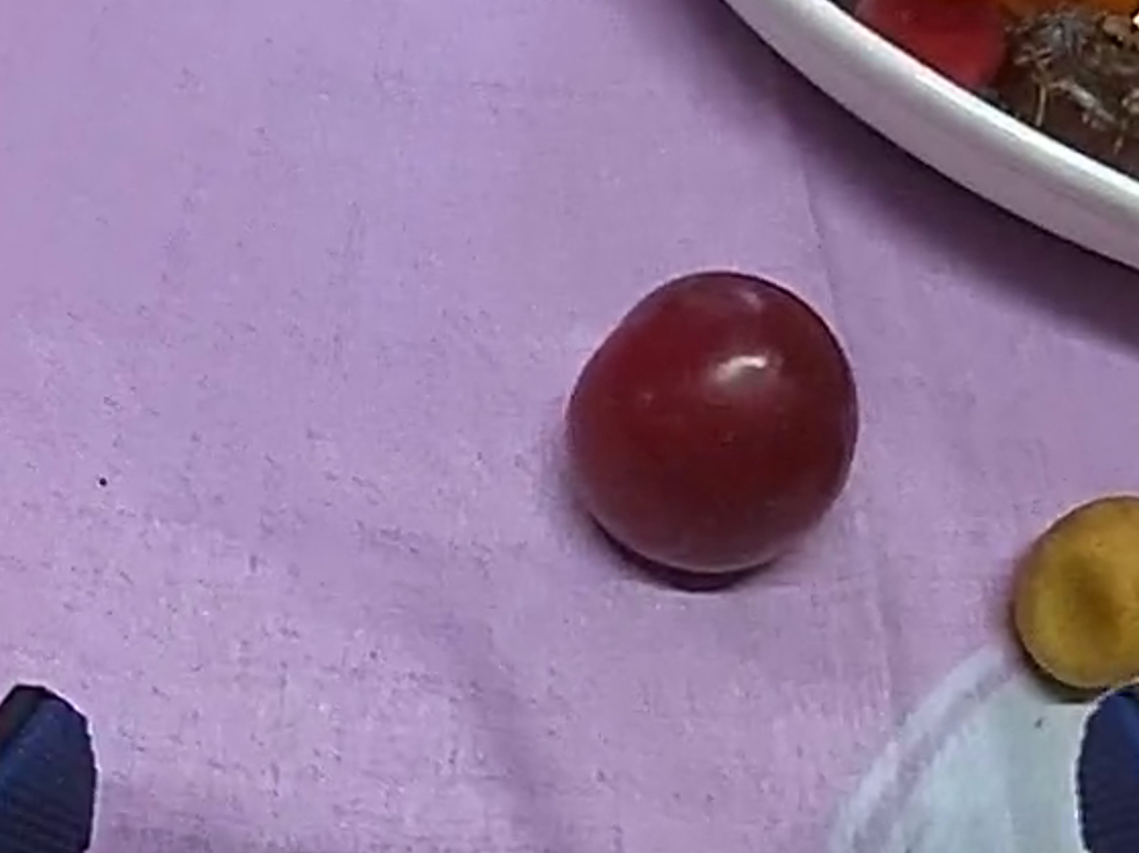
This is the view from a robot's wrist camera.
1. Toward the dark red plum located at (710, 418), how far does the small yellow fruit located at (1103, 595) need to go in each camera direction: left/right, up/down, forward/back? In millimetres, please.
Left by 55 mm, up by 25 mm, back by 5 mm.
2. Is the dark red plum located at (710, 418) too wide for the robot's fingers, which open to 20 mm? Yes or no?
Yes.
